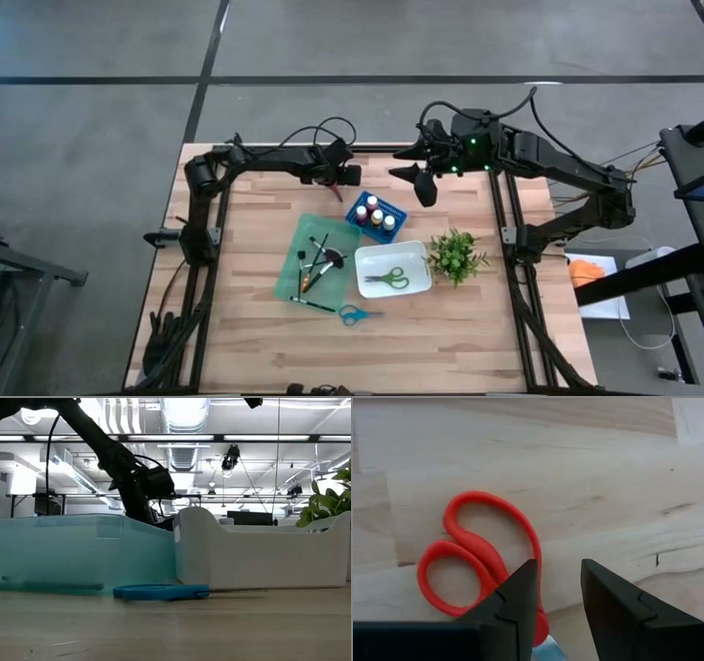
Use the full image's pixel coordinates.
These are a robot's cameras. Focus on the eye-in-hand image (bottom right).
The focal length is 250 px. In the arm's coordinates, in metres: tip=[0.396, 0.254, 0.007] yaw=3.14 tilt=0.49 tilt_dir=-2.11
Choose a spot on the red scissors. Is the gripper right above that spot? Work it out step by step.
Red scissors: pixel (479, 561)
Spot straight below the gripper: (550, 565)
Offset right in the image ~ -0.035 m
Offset up in the image ~ 0.003 m
Image right, in the arm's axes = (cos(yaw), sin(yaw)) = (cos(3.14), sin(3.14)) = (-1.000, 0.002)
Image up, in the arm's axes = (-sin(yaw), cos(yaw)) = (-0.002, -1.000)
Move = offset right * image right + offset up * image up = -0.035 * (-1.000, 0.002) + 0.003 * (-0.002, -1.000) = (0.035, -0.003) m
Goal = tip + move = (0.396, 0.254) + (0.035, -0.003) = (0.431, 0.251) m
Distance to move = sqrt(0.035**2 + (-0.003)**2) = 0.035 m
Lined up (within 0.02 m)? 0.035 >= 0.02, so no
